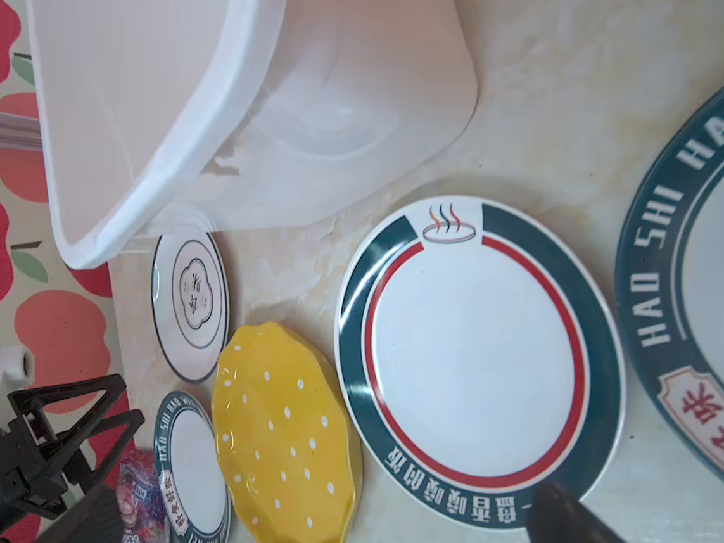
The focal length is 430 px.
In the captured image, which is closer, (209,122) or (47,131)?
(209,122)

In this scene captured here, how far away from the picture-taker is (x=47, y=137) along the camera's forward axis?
246 mm

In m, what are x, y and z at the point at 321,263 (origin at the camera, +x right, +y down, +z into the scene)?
(-0.035, -0.006, 0.357)

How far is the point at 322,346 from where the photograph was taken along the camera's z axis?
14.21 inches

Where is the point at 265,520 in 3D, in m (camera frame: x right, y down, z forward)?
(-0.094, 0.224, 0.404)

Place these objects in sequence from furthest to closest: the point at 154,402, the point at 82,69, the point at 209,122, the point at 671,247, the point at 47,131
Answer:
the point at 154,402, the point at 82,69, the point at 47,131, the point at 671,247, the point at 209,122

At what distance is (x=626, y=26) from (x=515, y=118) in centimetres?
5.9

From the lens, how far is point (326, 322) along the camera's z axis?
357 mm

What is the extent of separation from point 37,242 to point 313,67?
0.749 m

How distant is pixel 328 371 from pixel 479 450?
126 mm

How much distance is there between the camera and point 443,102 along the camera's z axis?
230mm

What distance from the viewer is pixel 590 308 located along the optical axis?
0.712 ft

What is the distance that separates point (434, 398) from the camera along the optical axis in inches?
11.43

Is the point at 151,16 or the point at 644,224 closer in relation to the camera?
the point at 644,224

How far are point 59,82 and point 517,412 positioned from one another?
34.2 cm

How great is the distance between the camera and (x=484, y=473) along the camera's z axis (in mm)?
264

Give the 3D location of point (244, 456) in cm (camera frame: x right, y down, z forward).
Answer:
(-12.2, 17.7, 42.8)

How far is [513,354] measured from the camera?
0.255m

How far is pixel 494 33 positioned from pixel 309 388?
0.892 ft

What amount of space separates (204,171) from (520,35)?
190mm

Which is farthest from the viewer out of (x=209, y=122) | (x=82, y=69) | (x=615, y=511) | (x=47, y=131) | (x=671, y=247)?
(x=82, y=69)

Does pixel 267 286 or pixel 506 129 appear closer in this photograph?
pixel 506 129

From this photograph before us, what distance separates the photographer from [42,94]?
0.252 meters
